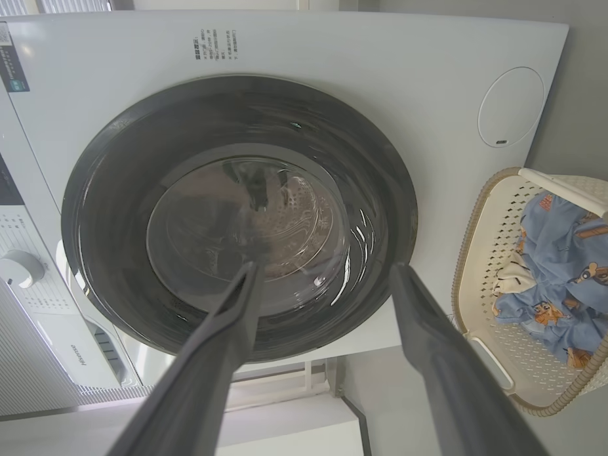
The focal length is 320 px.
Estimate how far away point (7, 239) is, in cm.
42.5
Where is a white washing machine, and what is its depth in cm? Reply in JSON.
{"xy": [168, 145], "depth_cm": 36.1}
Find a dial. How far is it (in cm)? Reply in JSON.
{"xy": [20, 268], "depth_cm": 43.6}
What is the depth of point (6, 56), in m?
0.321
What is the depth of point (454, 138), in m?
0.469
